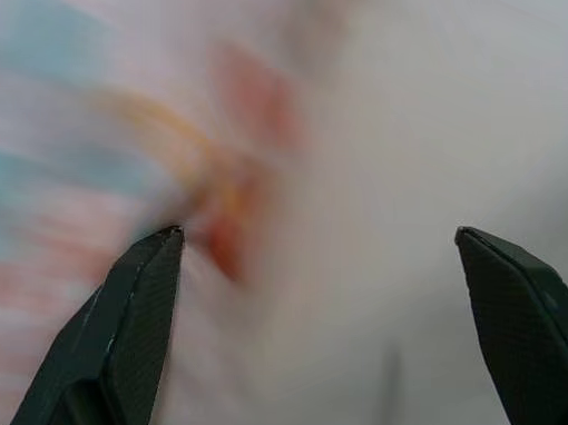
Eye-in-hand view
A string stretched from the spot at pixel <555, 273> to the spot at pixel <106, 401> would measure 81 mm.
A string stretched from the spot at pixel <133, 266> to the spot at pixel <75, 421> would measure 26 mm.
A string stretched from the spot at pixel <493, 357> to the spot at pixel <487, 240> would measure 24 mm.
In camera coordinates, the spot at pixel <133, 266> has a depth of 84 mm.
